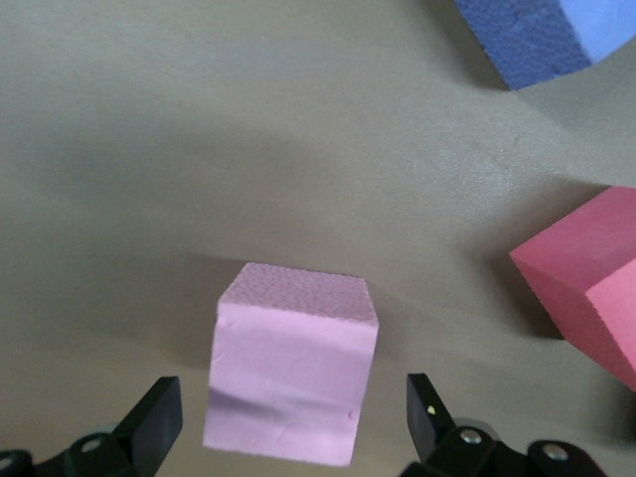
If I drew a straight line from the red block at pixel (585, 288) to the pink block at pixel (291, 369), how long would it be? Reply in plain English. Around 112 mm, point to point.
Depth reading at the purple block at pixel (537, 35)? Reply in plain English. Around 137 mm.
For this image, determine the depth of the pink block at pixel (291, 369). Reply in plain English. 142 mm.
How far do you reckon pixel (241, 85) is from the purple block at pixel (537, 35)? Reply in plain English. It comes to 122 mm.
